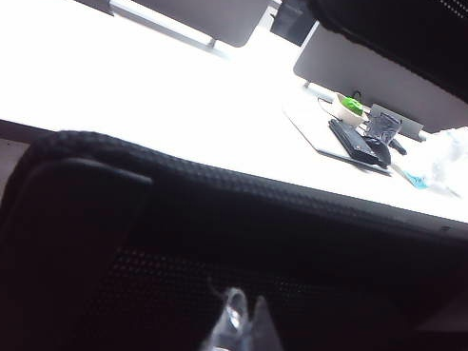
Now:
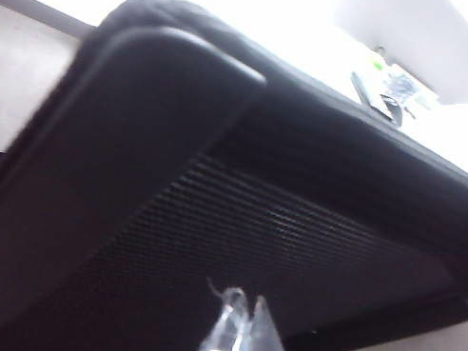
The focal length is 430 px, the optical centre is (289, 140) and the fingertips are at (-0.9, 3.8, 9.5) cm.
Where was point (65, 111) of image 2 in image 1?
[4, 237]
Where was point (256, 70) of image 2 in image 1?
[143, 175]
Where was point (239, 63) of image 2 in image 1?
[127, 172]
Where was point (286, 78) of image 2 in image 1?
[172, 175]
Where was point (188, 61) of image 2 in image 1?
[87, 180]
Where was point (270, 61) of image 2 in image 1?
[156, 164]
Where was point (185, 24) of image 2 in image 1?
[81, 152]
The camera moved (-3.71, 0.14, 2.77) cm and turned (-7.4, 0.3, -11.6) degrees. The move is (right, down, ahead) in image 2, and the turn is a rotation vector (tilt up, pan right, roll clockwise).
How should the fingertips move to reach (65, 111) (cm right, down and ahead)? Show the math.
In image 1: (4, 237)
Lens distortion: small
With the camera's turn undone = (4, 237) rotated by (7.4, -0.3, 11.6) degrees = (-4, 122)
Disparity in x = -4 − 65 = -69 px
Pixels from centre = -4 − 289 = -293 px
Depth = (focal length × move right − pixels from centre × move ahead) / disparity = (430 × (-3.71) − (-293) × 2.77) / (-69) = (-1595.3 − (-811.61)) / (-69) = -783.69 / (-69) = 11.4 cm
Right of the camera = (x − centre x) × depth / focal length = (65 − 289) × 11.4 / 430 = -5.9 cm
Down from the camera = (y − centre y) × depth / focal length = (111 − 140) × 11.4 / 430 = -0.8 cm
From the fingertips = (right, down, depth) − fingertips = (-5.9, -0.8, 11.4) − (-0.9, 3.8, 9.5) = (-5.0, -4.6, 1.9) cm
Between the fingers? no
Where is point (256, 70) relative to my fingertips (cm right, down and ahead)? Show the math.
In image 1: (143, 175)
Lens distortion: small
With the camera's turn undone = (143, 175) rotated by (7.4, -0.3, 11.6) degrees = (142, 89)
Disparity in x = 142 − 256 = -114 px
Pixels from centre = 142 − 289 = -147 px
Depth = (focal length × move right − pixels from centre × move ahead) / disparity = (430 × (-3.71) − (-147) × 2.77) / (-114) = (-1595.3 − (-407.19)) / (-114) = -1188.11 / (-114) = 10.4 cm
Right of the camera = (x − centre x) × depth / focal length = (256 − 289) × 10.4 / 430 = -0.8 cm
Down from the camera = (y − centre y) × depth / focal length = (70 − 140) × 10.4 / 430 = -1.7 cm
From the fingertips = (right, down, depth) − fingertips = (-0.8, -1.7, 10.4) − (-0.9, 3.8, 9.5) = (0.1, -5.5, 0.9) cm
Between the fingers? no
